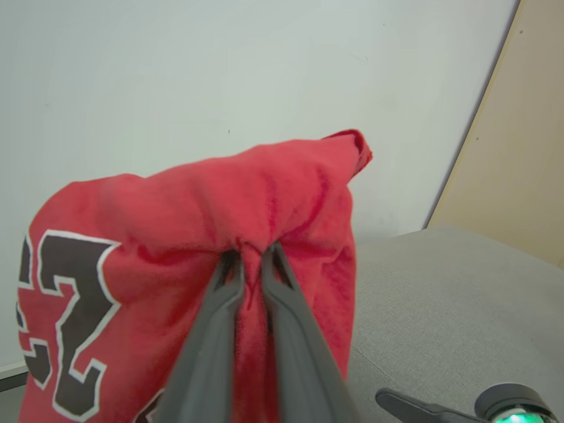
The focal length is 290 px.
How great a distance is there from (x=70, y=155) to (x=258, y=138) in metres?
0.433

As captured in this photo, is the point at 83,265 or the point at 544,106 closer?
the point at 83,265

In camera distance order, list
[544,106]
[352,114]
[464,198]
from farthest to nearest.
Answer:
[464,198], [544,106], [352,114]

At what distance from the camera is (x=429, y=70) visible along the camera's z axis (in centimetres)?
115.3

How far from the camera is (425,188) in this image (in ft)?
5.042

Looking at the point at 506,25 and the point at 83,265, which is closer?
the point at 83,265

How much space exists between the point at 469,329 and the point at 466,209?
1208 millimetres

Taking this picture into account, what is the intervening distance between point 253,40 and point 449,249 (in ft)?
2.524

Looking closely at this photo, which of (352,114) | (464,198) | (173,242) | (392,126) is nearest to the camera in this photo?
(173,242)

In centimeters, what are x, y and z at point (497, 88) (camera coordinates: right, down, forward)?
(100.0, -57.2, 144.1)

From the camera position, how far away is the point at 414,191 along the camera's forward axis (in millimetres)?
1468

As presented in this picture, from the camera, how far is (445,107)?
1.354 m

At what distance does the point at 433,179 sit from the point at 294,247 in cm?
165.1

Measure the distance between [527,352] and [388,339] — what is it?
0.251 metres

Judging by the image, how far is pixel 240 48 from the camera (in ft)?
2.070

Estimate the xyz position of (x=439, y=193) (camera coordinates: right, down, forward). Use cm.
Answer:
(86.4, -9.7, 169.2)

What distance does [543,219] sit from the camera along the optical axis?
136.8cm

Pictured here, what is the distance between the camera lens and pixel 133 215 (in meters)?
0.093

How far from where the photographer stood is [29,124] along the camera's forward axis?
42.2 cm

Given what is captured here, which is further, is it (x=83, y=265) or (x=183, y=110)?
(x=183, y=110)

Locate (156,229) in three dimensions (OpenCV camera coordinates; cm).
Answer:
(-4.2, 0.6, 9.1)

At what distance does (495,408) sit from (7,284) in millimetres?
719

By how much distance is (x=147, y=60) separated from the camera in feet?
1.681
